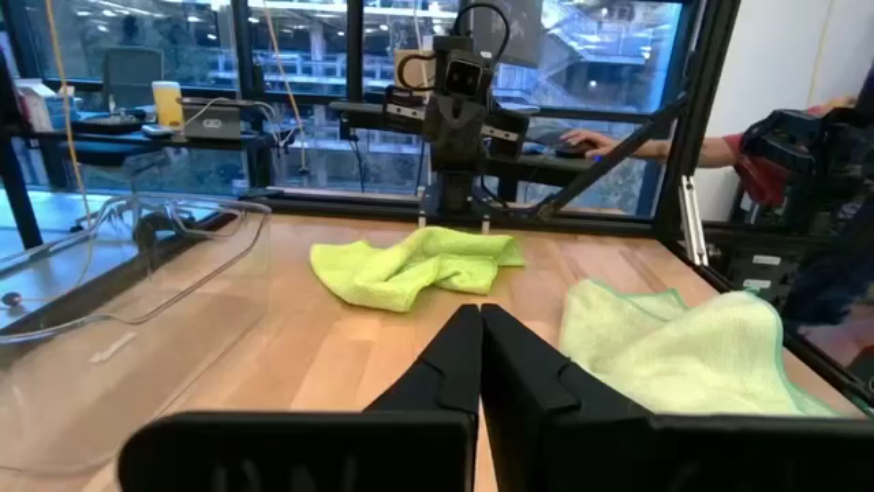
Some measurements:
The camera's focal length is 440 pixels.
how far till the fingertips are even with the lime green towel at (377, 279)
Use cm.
38.2 cm
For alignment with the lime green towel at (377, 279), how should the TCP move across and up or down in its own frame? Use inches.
left: 3.4 in, down: 6.1 in
